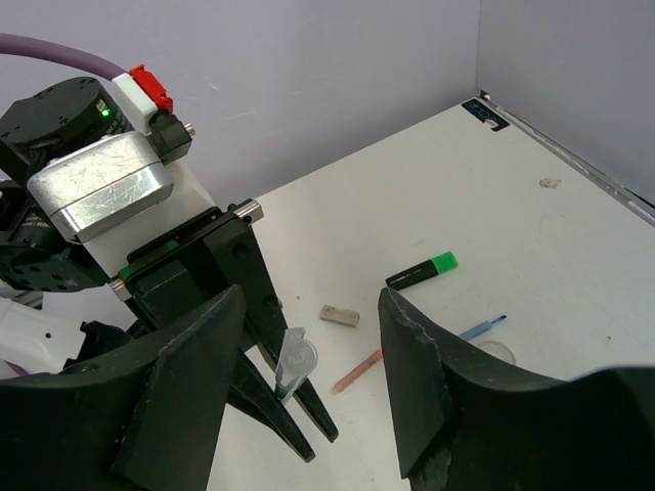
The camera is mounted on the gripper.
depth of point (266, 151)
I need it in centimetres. 76.4 cm.
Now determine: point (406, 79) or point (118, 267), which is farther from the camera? Point (406, 79).
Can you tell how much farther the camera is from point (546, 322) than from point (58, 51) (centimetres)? 35.4 cm.
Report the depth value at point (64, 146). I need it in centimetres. 20.1 cm.
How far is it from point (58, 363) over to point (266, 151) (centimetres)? 48.7 cm.
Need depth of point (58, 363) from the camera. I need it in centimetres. 43.7 cm.
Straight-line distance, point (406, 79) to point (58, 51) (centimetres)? 70.9 cm.
